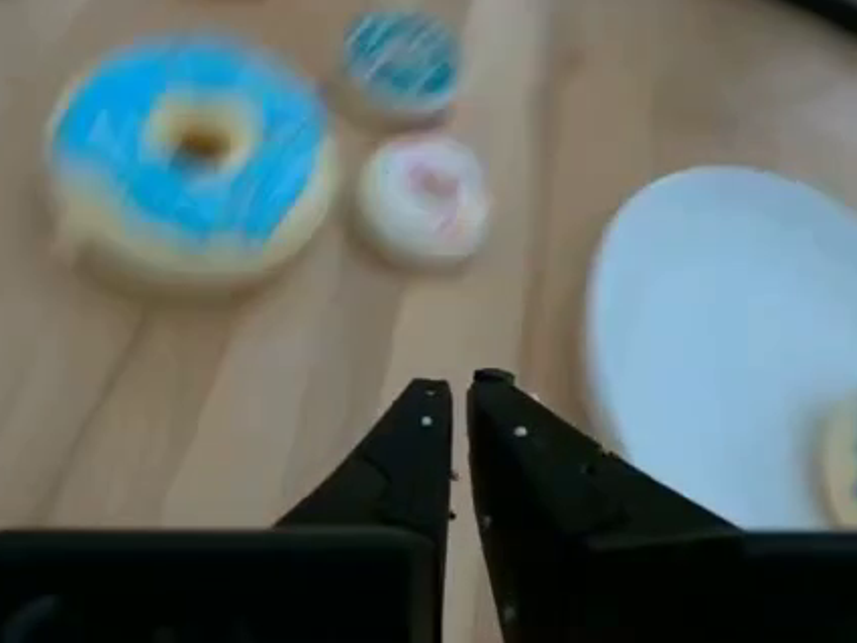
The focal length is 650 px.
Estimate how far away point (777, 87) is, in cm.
39.0
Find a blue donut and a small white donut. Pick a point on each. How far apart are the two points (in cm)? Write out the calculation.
Blue donut: at (197, 69), depth ≈ 21.5 cm
Small white donut: at (421, 191), depth ≈ 23.5 cm
Difference across the image ≈ 8.4 cm
Depth difference = 23.5 - 21.5 = 2.0 cm
Total distance = √(difference across the image² + depth difference²) = √(8.4² + 2.0²) = 8.6 cm
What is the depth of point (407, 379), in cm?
20.8
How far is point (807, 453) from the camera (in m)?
0.233
